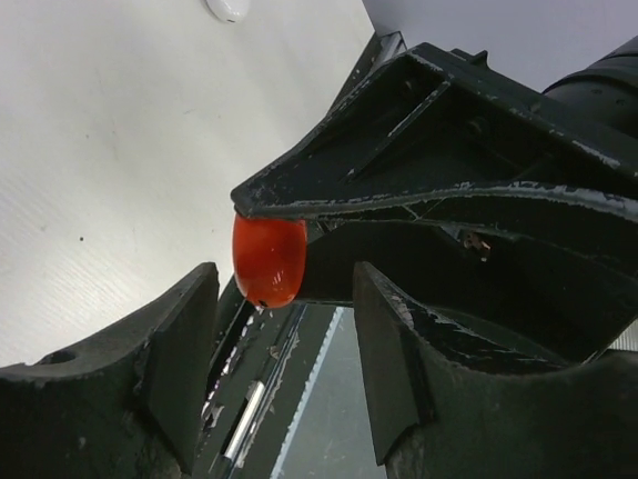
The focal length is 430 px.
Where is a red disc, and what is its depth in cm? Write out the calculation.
Location: (269, 246)
Edge pixels: (263, 306), (271, 220)
Apparent span = sqrt((271 - 263)^2 + (306 - 220)^2) = 86 px
Real span: about 3.1 cm
Depth = focal length * real span / apparent span = 430 * 3.1 / 86 = 15.5 cm
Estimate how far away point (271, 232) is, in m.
0.144
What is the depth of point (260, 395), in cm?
40.8
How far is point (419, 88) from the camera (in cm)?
14.8
